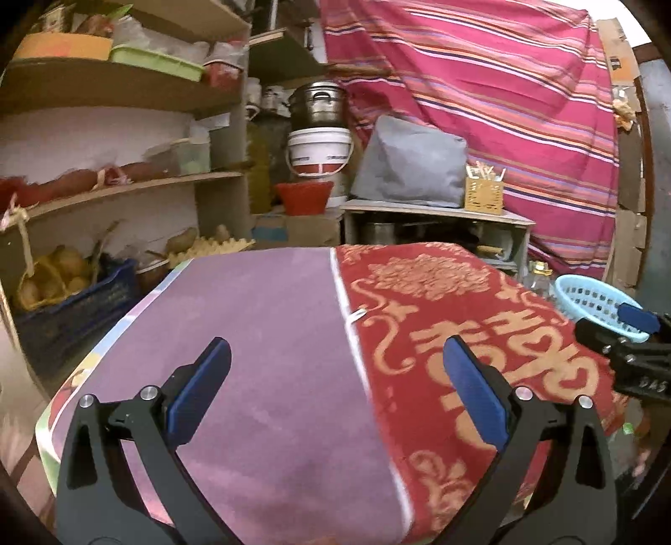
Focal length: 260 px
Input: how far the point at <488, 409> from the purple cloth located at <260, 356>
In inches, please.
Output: ~9.6 inches
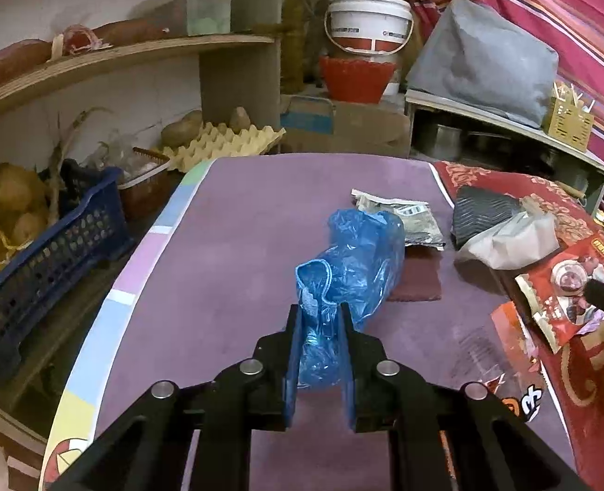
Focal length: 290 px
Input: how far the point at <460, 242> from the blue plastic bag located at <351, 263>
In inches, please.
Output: ~7.2 inches
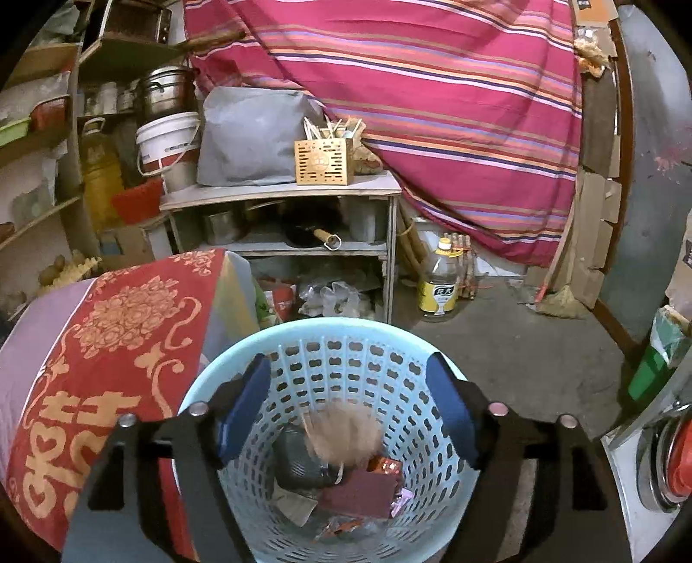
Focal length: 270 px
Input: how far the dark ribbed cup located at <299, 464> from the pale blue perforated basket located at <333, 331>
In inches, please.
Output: ~6.7 inches
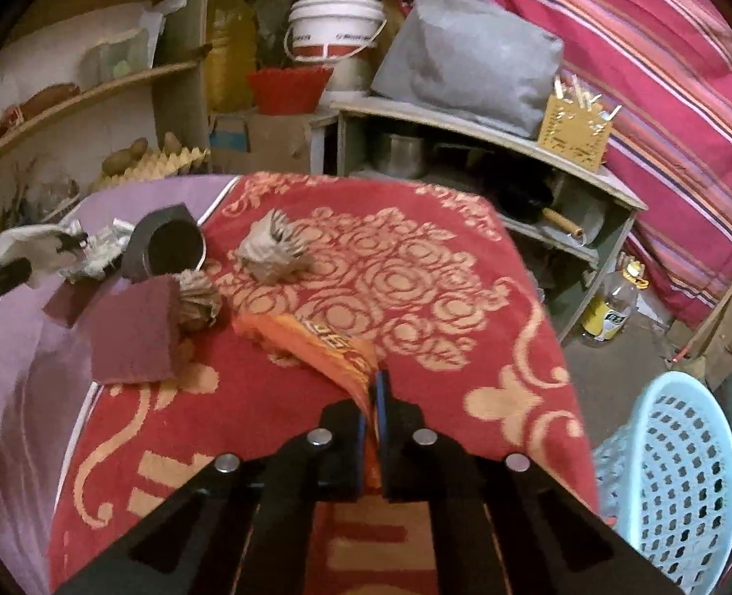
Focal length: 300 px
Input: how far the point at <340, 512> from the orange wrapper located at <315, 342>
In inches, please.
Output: ~3.3 inches
